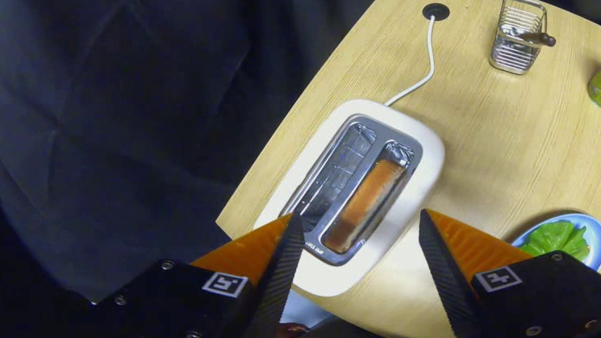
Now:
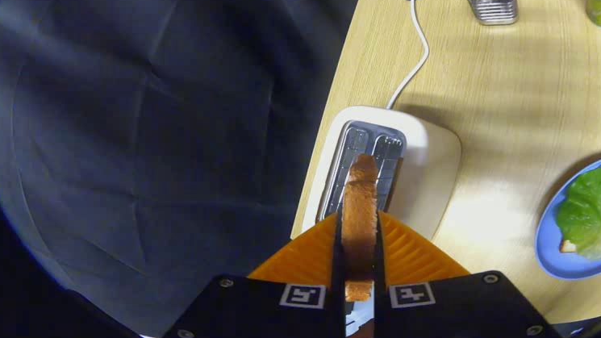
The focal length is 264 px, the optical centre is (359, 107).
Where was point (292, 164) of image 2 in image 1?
[231, 142]
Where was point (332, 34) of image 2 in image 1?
[325, 24]
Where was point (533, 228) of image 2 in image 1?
hidden
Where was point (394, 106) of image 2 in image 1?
hidden
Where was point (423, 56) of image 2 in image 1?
[426, 76]
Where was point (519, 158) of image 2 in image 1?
[489, 197]
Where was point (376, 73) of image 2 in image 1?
[369, 76]
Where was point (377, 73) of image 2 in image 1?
[370, 76]
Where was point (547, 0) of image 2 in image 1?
[557, 64]
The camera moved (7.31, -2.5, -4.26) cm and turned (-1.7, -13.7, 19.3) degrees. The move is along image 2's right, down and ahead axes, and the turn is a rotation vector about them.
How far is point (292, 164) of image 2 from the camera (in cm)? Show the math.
In image 1: (231, 142)
Lens distortion: too large to triangulate
Depth ≈ 83.3 cm
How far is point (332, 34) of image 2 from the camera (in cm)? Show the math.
In image 1: (325, 24)
Lens distortion: too large to triangulate
Depth ≈ 92.1 cm
